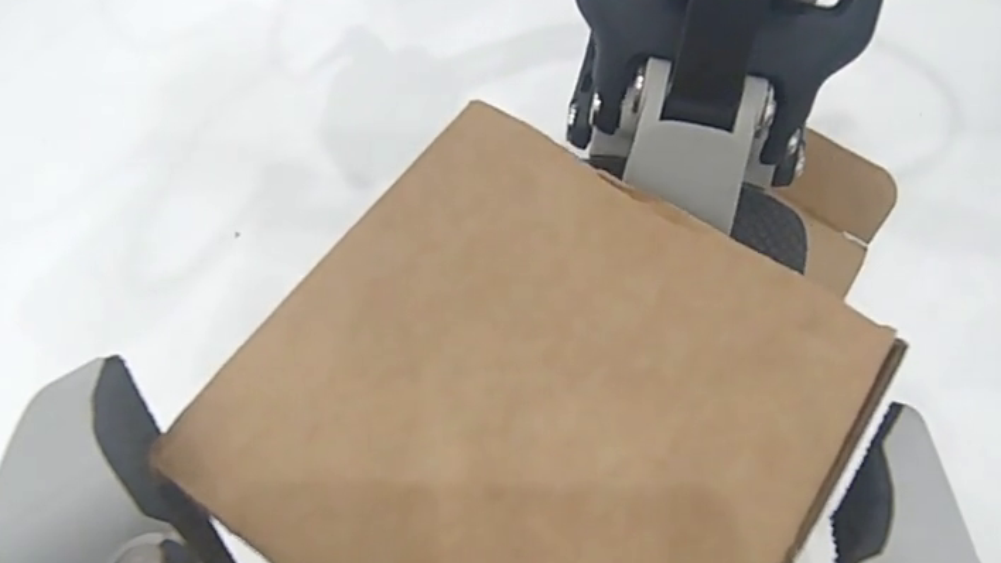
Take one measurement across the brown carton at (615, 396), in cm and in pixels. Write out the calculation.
Actual size ≈ 8.2 cm
Edges: (372, 210), (800, 539)
Size in pixels = sqrt((800 - 372)^2 + (539 - 210)^2) = 540 px
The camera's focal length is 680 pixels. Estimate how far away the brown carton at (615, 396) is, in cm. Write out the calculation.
Distance = focal length * actual size / size in pixels = 680 * 8.2 / 540 = 10.3 cm
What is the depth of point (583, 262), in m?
0.11
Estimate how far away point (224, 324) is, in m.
0.19
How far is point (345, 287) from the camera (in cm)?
10.5
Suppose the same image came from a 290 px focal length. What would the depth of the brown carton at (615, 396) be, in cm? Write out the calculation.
Distance = focal length * actual size / size in pixels = 290 * 8.2 / 540 = 4.4 cm
